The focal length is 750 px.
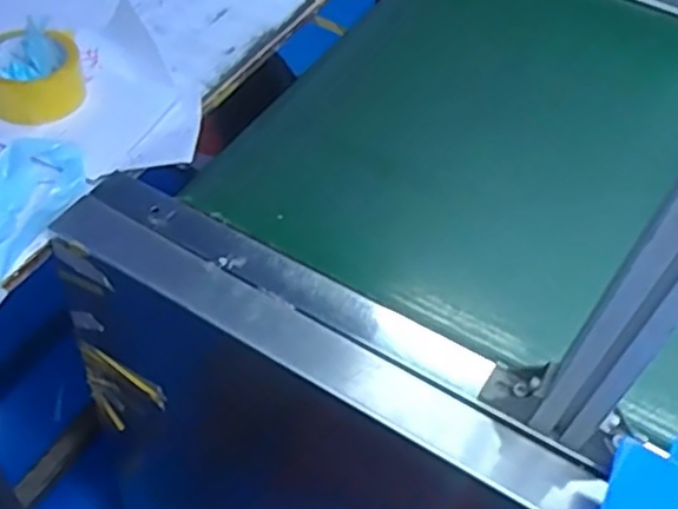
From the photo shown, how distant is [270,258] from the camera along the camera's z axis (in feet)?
2.073

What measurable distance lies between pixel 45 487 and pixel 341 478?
1.456 feet

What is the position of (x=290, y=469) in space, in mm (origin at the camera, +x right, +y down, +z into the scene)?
(-78, 342, 1182)

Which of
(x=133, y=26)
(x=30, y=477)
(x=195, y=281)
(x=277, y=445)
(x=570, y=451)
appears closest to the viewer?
(x=570, y=451)

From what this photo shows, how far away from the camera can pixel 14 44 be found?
0.753 meters

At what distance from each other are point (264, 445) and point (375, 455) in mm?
177

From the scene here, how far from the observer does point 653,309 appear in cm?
43.1

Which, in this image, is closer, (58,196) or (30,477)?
(58,196)

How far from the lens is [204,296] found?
0.601 metres

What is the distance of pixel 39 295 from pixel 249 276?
2.846 feet

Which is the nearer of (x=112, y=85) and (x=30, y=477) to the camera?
(x=112, y=85)

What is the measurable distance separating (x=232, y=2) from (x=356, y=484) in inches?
28.93

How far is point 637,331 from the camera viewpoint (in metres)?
0.449

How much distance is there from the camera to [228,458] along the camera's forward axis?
118.7 cm

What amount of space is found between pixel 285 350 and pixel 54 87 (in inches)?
14.96

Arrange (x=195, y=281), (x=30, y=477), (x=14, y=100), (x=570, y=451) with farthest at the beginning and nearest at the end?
(x=30, y=477) → (x=14, y=100) → (x=195, y=281) → (x=570, y=451)

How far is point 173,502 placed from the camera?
1.181m

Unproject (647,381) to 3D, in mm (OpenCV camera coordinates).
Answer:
(325, 134, 807)

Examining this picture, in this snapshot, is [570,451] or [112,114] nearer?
[570,451]

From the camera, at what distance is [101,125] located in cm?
73.4

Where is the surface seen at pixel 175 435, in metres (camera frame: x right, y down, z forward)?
(-0.261, 0.288, 1.172)

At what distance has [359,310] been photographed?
0.600 metres

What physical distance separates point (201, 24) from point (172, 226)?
33.5 cm
